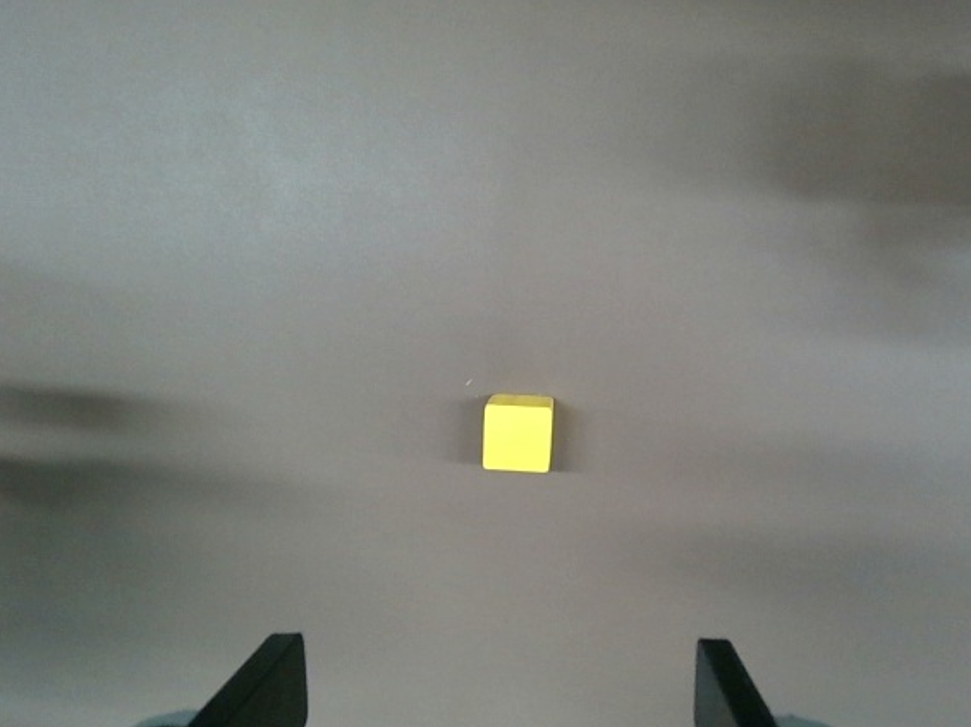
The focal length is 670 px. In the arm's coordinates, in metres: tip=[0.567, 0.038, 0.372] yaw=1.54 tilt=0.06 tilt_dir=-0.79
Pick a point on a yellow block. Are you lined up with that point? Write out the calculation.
Yellow block: at (518, 433)
Where the gripper would land: (550, 423)
Gap right in the picture ≈ -0.025 m
Gap up in the picture ≈ -0.008 m
Picture right, in the arm's axes = (cos(yaw), sin(yaw)) = (cos(1.54), sin(1.54)) = (0.031, 1.000)
Picture up, in the arm's axes = (-sin(yaw), cos(yaw)) = (-1.000, 0.031)
Move = gap right × picture right + gap up × picture up = -0.025 × (0.031, 1.000) + (-0.008) × (-1.000, 0.031) = (0.007, -0.025) m
New position = tip + move = (0.567, 0.038) + (0.007, -0.025) = (0.574, 0.013) m
Distance to move = √(0.007² + (-0.025)²) = 0.026 m
Lined up (within 0.02 m)? 0.026 ≥ 0.02, so no
